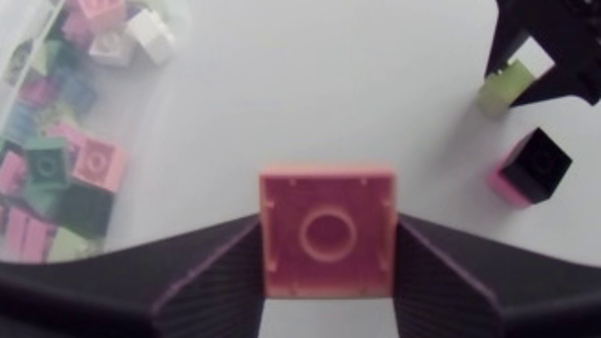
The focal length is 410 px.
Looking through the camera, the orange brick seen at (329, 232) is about 95 millimeters away.
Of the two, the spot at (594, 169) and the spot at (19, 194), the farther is the spot at (594, 169).
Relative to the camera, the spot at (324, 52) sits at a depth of 296 millimeters.
